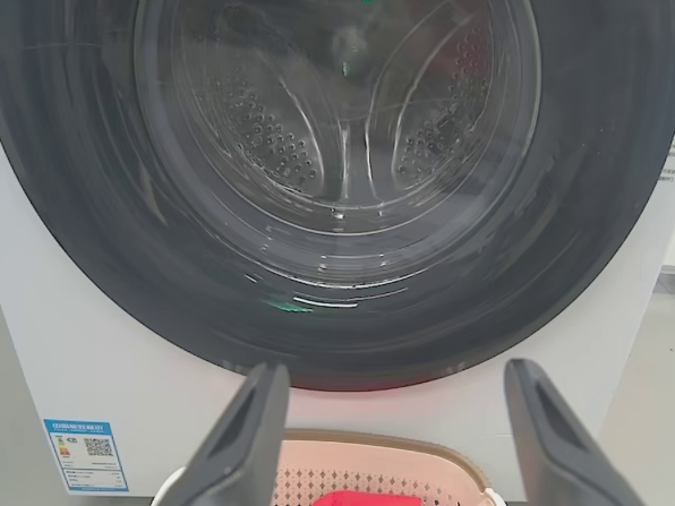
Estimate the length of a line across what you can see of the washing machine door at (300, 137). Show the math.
Real span ≈ 40.7 cm
Edge pixels: (0, 137), (668, 137)
Span in pixels = 668 - 0 = 668 px
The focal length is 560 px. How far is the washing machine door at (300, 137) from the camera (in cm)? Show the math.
Depth = focal length * real span / span in pixels = 560 * 40.7 / 668 = 34.1 cm
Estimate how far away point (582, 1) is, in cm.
30.9
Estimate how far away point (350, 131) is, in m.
0.380
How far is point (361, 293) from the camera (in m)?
0.402
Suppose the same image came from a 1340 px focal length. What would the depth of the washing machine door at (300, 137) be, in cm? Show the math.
Depth = focal length * real span / span in pixels = 1340 * 40.7 / 668 = 81.6 cm
